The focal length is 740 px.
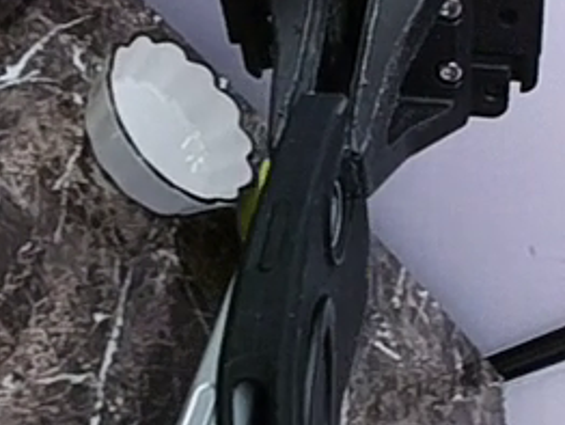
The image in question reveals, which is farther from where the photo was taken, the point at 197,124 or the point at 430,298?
the point at 430,298

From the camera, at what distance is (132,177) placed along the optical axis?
0.476 metres

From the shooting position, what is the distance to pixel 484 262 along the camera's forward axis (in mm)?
838

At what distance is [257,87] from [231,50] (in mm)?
45

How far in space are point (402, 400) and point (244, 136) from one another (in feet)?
0.943

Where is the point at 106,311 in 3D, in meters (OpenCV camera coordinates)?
(-0.107, 0.059, 0.436)

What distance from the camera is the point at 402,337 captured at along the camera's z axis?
71.6 centimetres

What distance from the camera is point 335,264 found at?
5.20 inches

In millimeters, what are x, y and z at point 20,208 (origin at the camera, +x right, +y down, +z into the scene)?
(-154, -5, 419)

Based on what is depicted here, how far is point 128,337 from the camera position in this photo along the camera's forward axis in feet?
1.445

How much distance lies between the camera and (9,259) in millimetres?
396

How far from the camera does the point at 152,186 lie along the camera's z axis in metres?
0.477

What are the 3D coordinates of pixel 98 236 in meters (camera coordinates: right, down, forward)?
(-0.116, 0.014, 0.458)

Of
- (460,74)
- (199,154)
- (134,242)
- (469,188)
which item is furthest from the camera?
(469,188)

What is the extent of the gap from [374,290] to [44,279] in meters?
0.381

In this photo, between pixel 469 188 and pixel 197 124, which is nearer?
pixel 197 124

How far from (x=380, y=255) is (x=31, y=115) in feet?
1.347

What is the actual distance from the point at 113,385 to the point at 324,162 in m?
0.317

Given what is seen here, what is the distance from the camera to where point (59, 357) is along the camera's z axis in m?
0.393

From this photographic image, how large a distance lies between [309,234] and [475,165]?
2.193ft

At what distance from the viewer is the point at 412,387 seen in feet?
2.254

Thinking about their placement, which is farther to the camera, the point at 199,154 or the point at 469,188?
the point at 469,188

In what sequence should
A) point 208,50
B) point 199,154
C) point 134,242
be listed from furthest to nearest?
point 208,50 → point 199,154 → point 134,242
